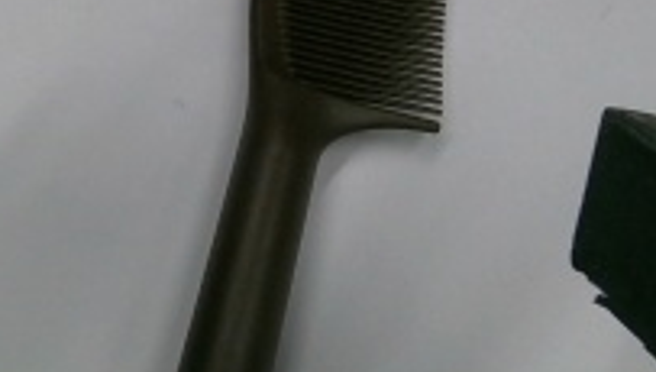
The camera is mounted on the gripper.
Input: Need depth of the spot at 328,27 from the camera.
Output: approx. 181 mm
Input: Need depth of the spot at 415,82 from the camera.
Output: approx. 179 mm
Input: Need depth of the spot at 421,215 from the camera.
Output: approx. 172 mm
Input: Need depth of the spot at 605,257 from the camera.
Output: approx. 94 mm
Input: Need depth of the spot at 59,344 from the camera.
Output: approx. 154 mm
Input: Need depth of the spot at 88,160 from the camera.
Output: approx. 170 mm
